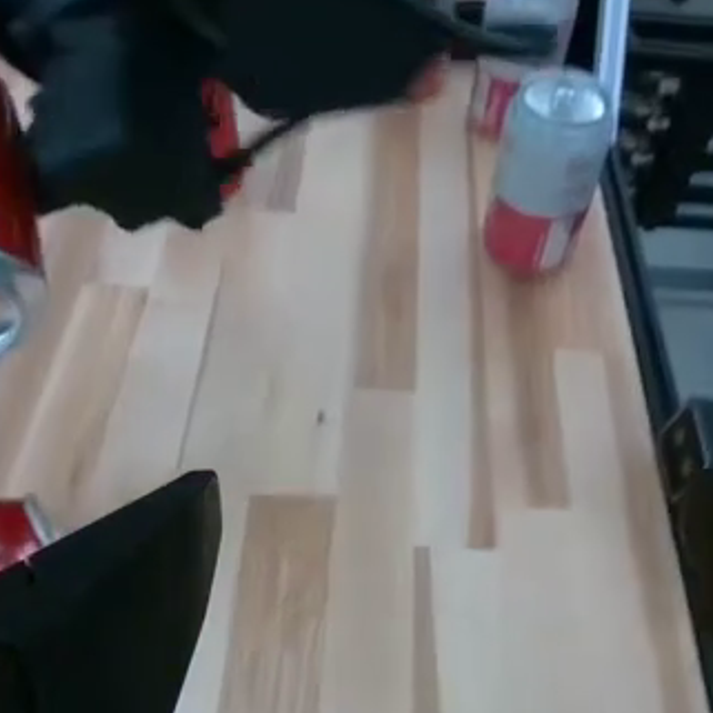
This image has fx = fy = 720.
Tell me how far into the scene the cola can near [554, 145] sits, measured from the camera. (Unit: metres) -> 0.421
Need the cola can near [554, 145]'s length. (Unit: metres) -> 0.133
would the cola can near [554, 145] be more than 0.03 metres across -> yes
